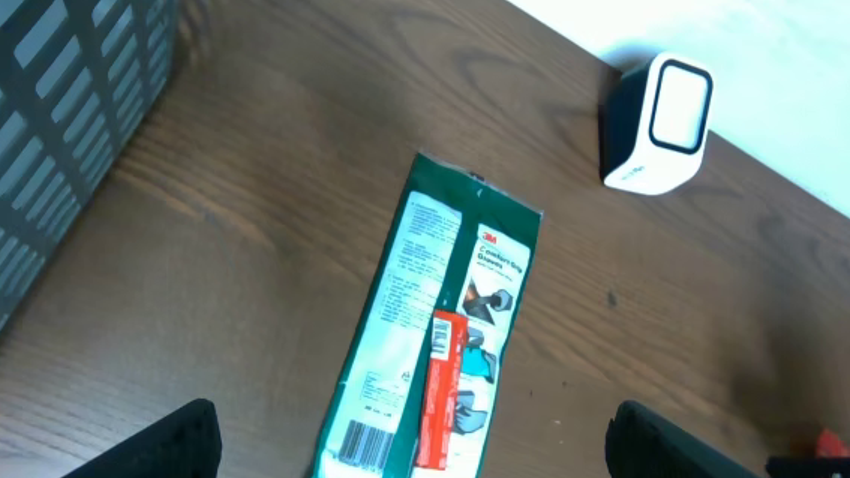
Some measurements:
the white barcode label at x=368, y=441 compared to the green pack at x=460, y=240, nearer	the white barcode label
